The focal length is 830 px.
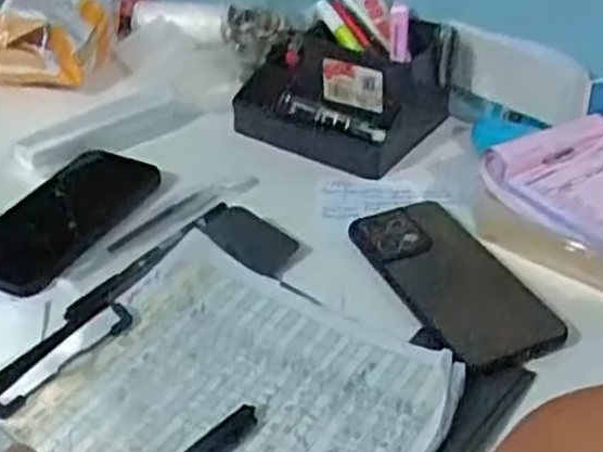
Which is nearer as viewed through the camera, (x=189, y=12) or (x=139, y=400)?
(x=139, y=400)

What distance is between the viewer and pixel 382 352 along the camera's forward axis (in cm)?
48.4

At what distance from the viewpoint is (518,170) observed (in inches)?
22.49

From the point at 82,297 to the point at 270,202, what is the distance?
0.524 ft

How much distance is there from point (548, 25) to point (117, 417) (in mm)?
800

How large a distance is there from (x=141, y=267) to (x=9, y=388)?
120mm

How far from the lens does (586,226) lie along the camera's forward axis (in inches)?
21.05

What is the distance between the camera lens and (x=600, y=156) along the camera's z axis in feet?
1.934

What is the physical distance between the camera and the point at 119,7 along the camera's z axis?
0.837m

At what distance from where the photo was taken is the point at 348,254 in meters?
0.577

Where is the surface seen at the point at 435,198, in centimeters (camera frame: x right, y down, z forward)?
(10.1, -2.1, 62.4)

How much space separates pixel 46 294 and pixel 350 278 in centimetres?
20.3

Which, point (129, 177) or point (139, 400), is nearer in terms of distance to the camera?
point (139, 400)

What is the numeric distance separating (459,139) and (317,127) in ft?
0.421

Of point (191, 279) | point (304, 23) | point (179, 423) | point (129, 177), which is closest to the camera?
point (179, 423)

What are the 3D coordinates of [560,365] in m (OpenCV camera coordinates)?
(0.167, 0.090, 0.532)

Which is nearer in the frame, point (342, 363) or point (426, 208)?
point (342, 363)

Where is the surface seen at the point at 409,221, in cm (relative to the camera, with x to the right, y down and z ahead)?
(7.7, -0.3, 58.8)

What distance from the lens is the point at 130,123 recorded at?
2.302 ft

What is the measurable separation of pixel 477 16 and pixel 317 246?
0.481 m

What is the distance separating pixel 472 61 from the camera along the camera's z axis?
26.35 inches

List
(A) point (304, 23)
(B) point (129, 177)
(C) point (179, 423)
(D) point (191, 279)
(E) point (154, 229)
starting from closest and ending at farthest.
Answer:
(C) point (179, 423) < (D) point (191, 279) < (E) point (154, 229) < (B) point (129, 177) < (A) point (304, 23)

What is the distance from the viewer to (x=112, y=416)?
461 millimetres
